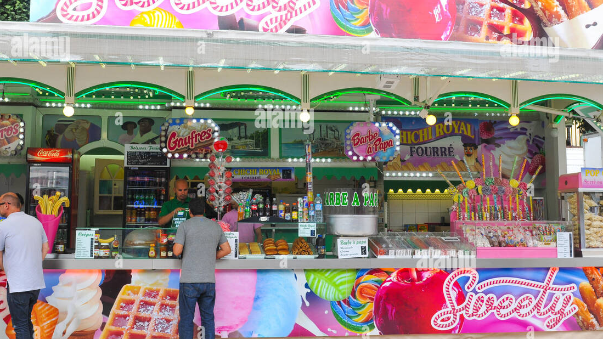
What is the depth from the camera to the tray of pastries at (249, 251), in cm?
582.8
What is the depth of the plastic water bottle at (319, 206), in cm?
609.8
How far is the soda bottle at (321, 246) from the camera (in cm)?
591.0
